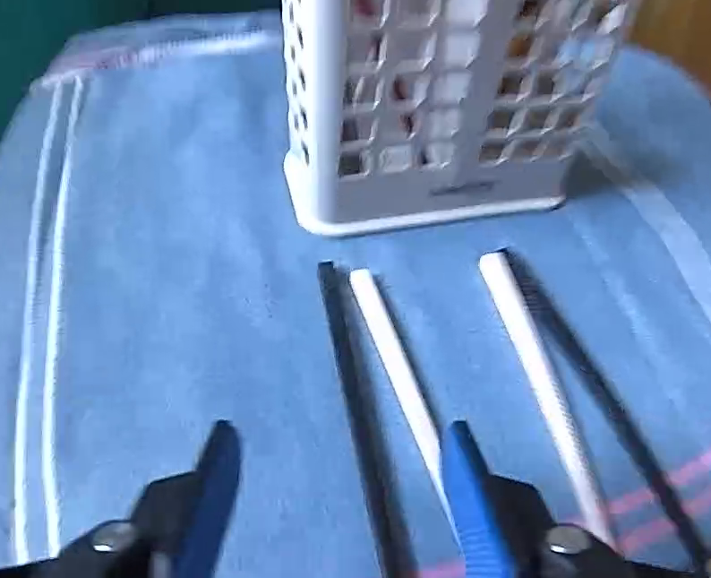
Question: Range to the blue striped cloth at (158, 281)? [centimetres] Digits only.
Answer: 22.2

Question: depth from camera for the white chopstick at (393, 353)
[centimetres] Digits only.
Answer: 20.6

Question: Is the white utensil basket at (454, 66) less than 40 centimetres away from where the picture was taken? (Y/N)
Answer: Y.

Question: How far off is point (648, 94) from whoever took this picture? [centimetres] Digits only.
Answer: 35.1

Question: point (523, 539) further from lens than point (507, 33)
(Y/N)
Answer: N.

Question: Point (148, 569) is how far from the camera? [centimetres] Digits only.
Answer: 7.1

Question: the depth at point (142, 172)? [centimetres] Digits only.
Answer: 26.4

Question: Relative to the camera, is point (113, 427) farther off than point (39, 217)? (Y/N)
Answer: N.

